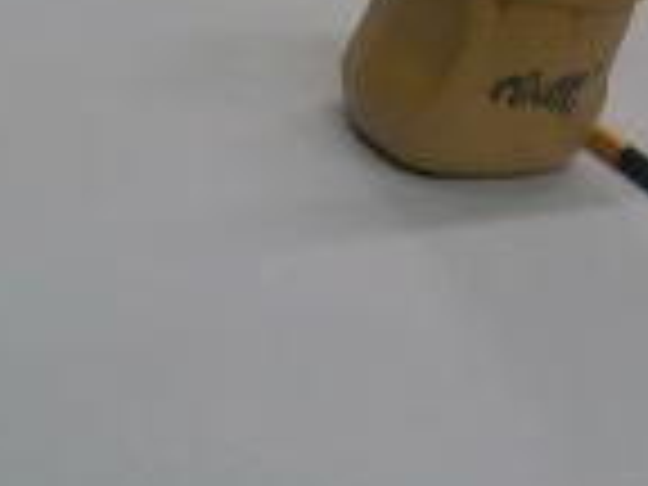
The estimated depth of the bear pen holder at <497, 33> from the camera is 277 millimeters.
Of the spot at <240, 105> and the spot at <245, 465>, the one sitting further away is the spot at <240, 105>.
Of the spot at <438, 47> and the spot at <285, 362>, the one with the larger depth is the spot at <438, 47>.
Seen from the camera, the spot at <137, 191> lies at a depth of 263 millimeters.
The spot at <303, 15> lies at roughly 396 millimeters from the camera.
